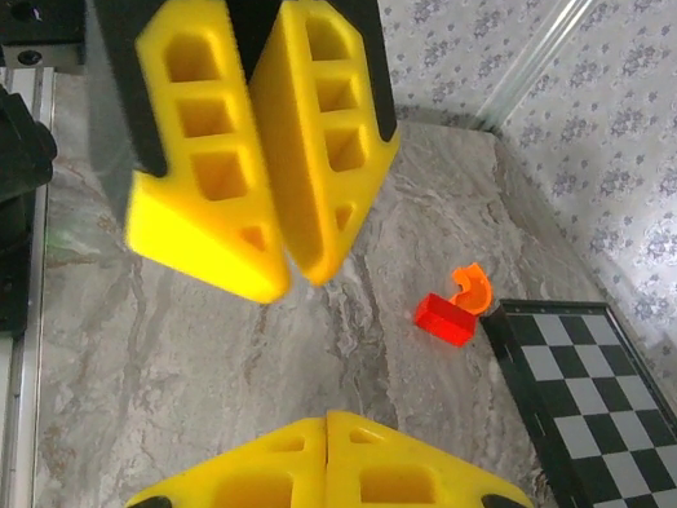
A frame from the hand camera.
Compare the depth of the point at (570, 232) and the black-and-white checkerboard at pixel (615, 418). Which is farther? The point at (570, 232)
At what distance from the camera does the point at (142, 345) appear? 43.0 centimetres
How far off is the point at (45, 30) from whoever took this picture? 11.8 centimetres
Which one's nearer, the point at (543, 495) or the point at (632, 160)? The point at (543, 495)
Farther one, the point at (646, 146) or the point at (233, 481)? The point at (646, 146)
